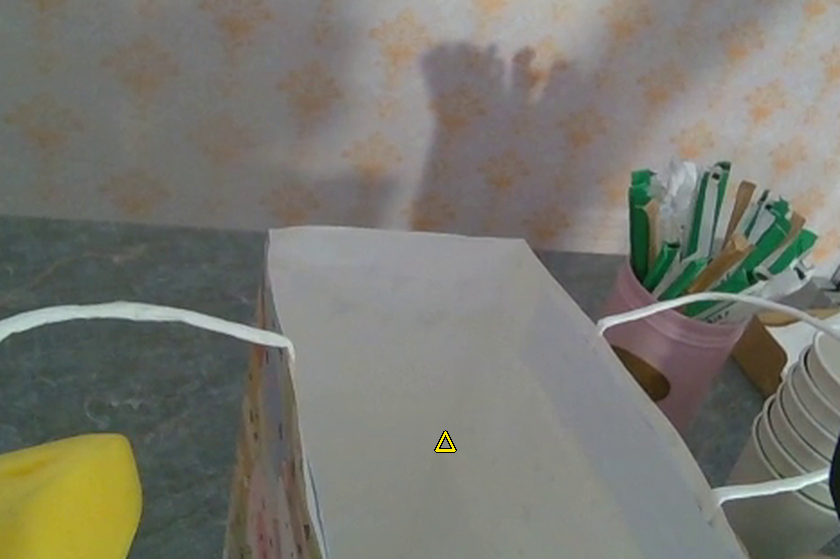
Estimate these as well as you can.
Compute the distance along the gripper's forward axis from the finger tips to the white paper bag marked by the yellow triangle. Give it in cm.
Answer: 21.5
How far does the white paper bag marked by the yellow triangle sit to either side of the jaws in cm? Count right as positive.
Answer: -2.0
